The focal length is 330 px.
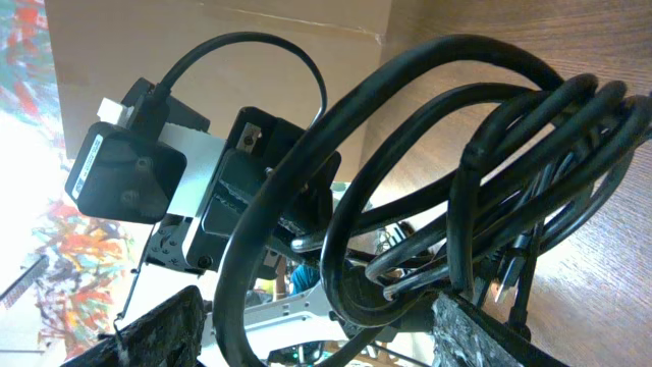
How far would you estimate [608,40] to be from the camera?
0.918ft

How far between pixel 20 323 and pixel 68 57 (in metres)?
2.80

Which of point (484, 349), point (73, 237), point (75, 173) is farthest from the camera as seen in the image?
point (73, 237)

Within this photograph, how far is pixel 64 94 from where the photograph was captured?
0.79m

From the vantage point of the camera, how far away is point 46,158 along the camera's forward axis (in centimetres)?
210.3

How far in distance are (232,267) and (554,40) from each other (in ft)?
1.30

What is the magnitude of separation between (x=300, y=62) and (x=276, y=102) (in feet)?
0.39

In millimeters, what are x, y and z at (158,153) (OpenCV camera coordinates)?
(-84, -15, 169)

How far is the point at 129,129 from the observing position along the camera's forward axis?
161 mm

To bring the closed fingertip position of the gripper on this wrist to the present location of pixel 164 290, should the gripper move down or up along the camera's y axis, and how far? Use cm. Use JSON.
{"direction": "down", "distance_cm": 7.0}

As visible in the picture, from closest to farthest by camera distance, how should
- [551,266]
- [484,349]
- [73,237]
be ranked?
[484,349] < [551,266] < [73,237]

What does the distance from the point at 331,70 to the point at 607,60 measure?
25.44 inches

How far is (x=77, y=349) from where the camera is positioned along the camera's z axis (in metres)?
2.64

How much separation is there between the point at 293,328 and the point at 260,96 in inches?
24.11

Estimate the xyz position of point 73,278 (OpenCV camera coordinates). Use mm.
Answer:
(-1844, 708, 2423)

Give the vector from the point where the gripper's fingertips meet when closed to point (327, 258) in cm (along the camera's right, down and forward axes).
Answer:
(0.1, -1.2, 0.5)

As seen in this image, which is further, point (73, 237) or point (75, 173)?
point (73, 237)

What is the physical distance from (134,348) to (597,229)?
34.2 centimetres

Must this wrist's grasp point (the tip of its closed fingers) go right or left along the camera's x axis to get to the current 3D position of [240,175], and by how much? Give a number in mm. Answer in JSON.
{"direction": "left", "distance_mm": 42}

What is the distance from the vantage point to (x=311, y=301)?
44.3 cm

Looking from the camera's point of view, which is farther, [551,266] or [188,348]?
[551,266]

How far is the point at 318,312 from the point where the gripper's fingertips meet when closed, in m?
0.36

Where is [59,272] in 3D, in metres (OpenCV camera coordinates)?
(-1.931, 0.657, 2.400)

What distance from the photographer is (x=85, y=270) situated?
2.40m

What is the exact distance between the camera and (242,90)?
0.85 metres

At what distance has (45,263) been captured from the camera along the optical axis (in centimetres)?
236.4

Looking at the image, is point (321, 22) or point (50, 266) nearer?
point (321, 22)
